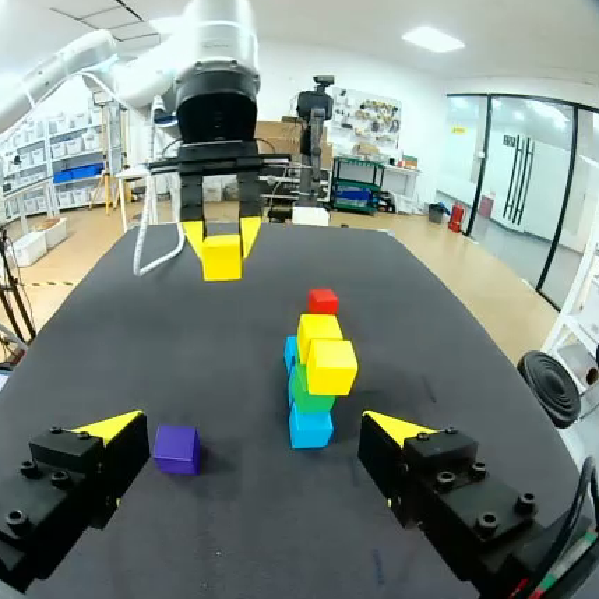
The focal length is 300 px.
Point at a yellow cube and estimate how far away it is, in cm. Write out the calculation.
Pixel: (331, 358)
Endpoints: (331, 394), (334, 341)
Size in pixels = √((334 - 331)² + (394 - 341)²) = 53 px
True size ≈ 3.8 cm
Depth = focal length · true size / size in pixels = 300 · 3.8 / 53 = 21.5 cm
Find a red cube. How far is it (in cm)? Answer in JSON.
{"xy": [321, 300], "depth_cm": 37.5}
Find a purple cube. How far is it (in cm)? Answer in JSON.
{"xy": [176, 451], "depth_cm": 19.1}
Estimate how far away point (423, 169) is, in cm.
395.8
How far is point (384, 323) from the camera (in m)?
0.388
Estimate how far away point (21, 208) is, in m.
2.649
